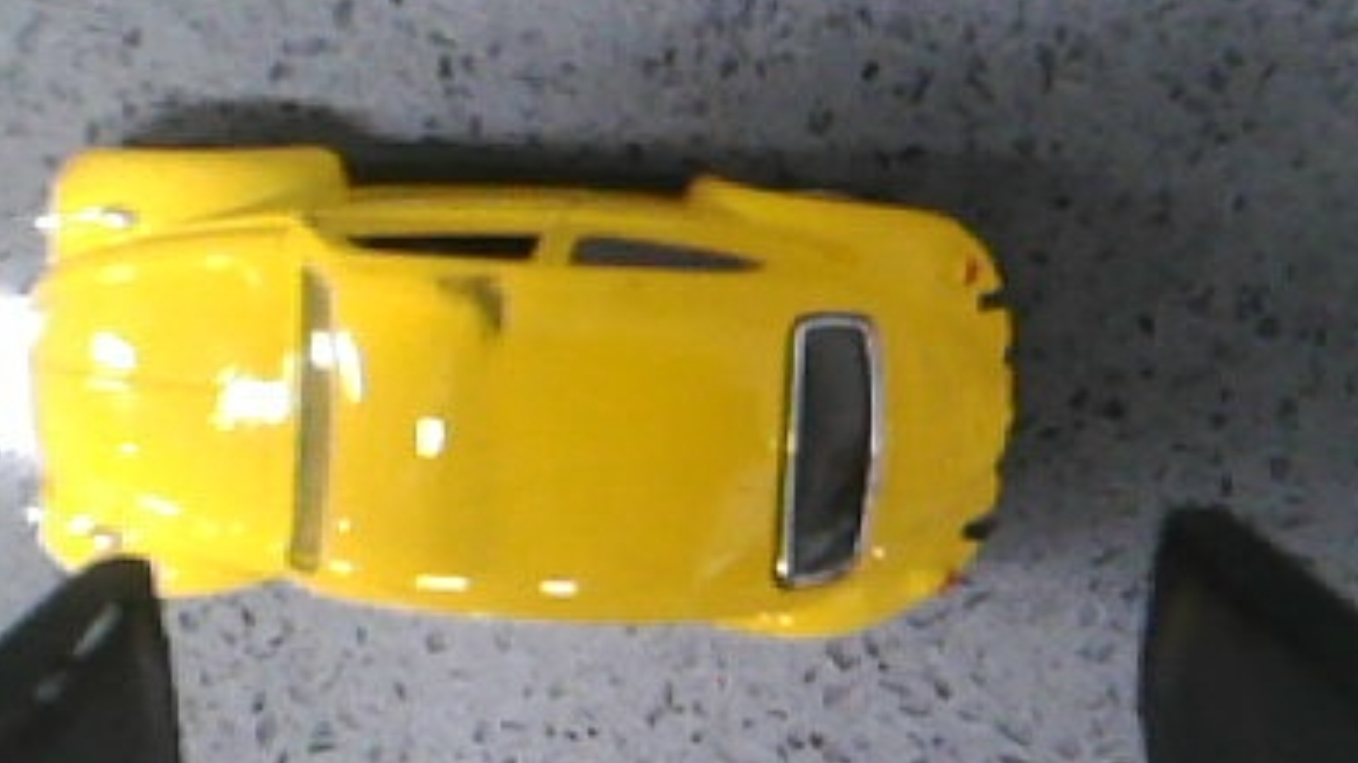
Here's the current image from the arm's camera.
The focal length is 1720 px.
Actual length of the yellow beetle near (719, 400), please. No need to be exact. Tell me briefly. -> Probably 10 centimetres.
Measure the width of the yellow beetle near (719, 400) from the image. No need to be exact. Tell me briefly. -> Somewhere near 4 centimetres.
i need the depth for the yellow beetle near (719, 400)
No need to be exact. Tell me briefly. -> The yellow beetle near (719, 400) sits about 16 centimetres away.
